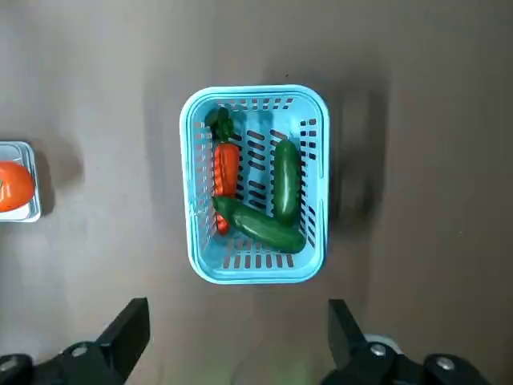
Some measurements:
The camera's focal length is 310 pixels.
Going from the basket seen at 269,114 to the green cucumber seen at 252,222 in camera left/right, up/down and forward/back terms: 3.1 cm to the left, 18.8 cm down and 4.0 cm back.
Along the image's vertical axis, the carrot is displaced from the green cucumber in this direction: up.
